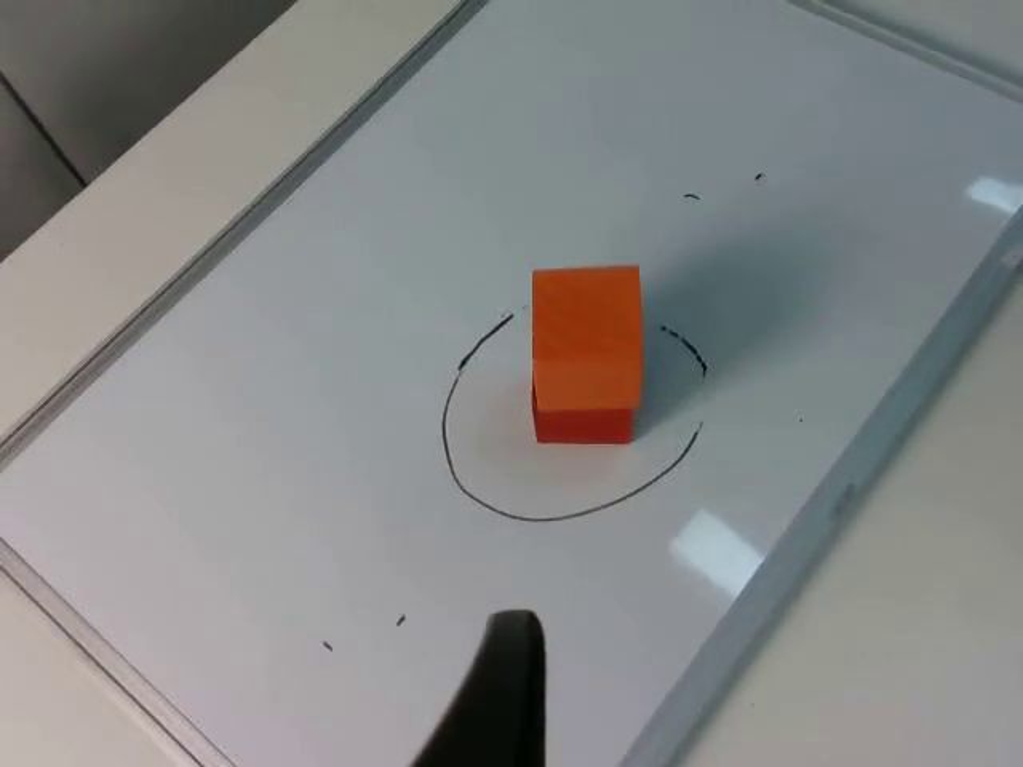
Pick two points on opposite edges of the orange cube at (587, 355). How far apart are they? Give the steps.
Real size: about 4.9 cm
Edge pixels: (533, 355), (641, 355)
Size in the image = 641 - 533 = 108 px
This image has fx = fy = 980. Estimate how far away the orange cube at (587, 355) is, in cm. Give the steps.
Depth = focal length * real size / size in the image = 980 * 4.9 / 108 = 44.5 cm
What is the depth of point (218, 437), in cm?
54.2
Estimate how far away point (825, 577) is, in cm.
47.7
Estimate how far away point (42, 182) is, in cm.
69.5
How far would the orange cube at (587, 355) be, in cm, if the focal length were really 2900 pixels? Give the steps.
Depth = focal length * real size / size in the image = 2900 * 4.9 / 108 = 131.6 cm
